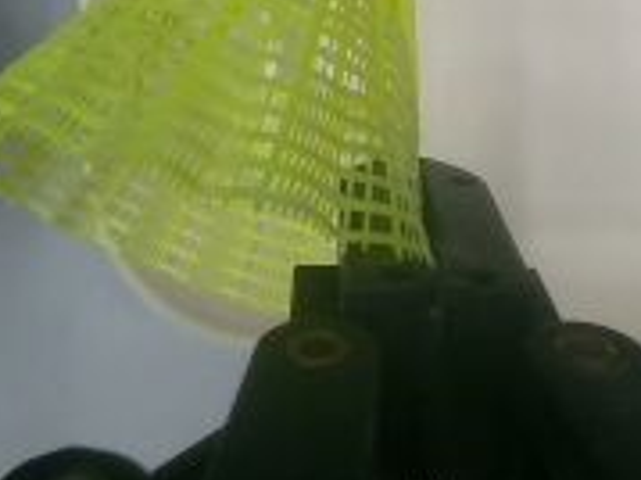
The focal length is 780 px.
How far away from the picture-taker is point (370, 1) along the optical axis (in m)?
0.10

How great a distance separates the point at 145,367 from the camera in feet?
0.97

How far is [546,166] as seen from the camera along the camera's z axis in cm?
30.2

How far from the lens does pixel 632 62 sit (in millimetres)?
304

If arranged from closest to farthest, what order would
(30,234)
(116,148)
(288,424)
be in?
(288,424), (116,148), (30,234)

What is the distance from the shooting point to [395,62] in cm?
9.6

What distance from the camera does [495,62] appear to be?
0.30m

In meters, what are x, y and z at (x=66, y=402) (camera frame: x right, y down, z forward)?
(-0.094, 0.060, 0.294)

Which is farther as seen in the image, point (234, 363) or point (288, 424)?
point (234, 363)

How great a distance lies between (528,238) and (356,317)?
23.2cm

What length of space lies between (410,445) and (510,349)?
0.01 meters

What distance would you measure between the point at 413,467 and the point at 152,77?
0.05m

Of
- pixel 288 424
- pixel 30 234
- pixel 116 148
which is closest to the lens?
pixel 288 424

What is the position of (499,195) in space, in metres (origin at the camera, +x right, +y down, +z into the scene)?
(0.070, -0.018, 0.301)

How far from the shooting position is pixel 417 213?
0.316 feet

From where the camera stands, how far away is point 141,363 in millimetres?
296

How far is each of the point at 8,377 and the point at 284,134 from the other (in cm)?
23.9

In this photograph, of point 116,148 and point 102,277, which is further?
point 102,277

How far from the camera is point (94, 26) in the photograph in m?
0.09

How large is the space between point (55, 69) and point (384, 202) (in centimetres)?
4.1

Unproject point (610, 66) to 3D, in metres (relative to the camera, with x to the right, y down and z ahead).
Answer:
(0.115, -0.069, 0.304)

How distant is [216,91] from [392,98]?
0.02 metres

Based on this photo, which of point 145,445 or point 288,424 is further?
point 145,445
